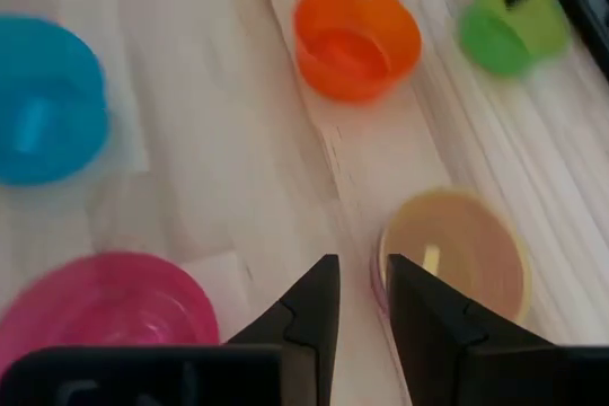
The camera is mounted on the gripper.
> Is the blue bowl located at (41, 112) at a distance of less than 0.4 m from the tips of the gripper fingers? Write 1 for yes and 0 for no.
1
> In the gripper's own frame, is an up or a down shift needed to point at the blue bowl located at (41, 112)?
up
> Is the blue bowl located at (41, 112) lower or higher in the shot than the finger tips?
higher
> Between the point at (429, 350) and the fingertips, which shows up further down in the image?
the point at (429, 350)
